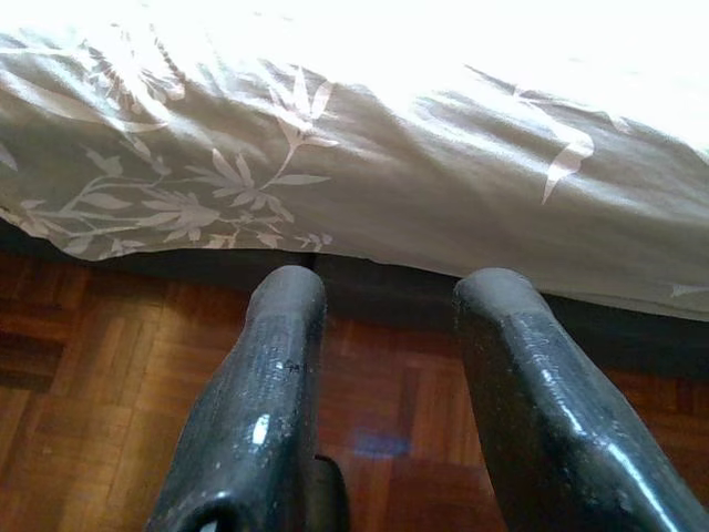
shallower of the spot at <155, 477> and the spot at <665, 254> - the spot at <665, 254>
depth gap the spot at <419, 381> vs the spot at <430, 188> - 35.2 cm
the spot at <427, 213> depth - 35.6 cm
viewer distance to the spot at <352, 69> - 32.3 cm
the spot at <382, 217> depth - 36.8 cm
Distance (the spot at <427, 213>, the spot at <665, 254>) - 19.3 cm
